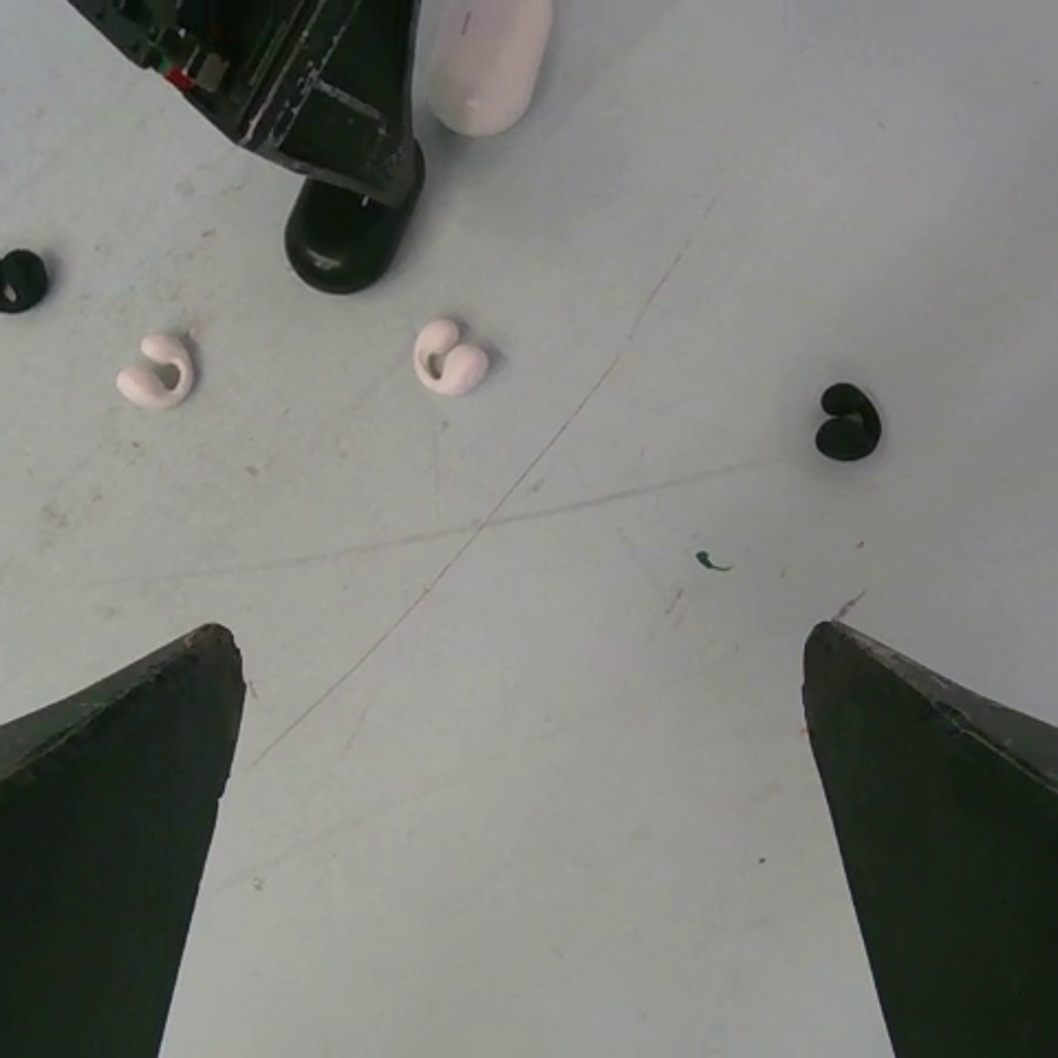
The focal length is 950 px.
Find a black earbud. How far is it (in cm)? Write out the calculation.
Pixel: (847, 439)
Edge pixels: (845, 462), (854, 387)
Span in pixels = √((854 − 845)² + (462 − 387)²) = 76 px
Real span ≈ 2.6 cm
Depth = focal length × real span / span in pixels = 950 × 2.6 / 76 = 32.5 cm
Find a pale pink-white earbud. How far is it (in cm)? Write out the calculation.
Pixel: (146, 391)
Edge pixels: (139, 405), (182, 344)
Span in pixels = √((182 − 139)² + (405 − 344)²) = 75 px
Real span ≈ 2.7 cm
Depth = focal length × real span / span in pixels = 950 × 2.7 / 75 = 34.2 cm
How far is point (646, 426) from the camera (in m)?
0.332
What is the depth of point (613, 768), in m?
0.311
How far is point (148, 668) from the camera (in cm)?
12.2
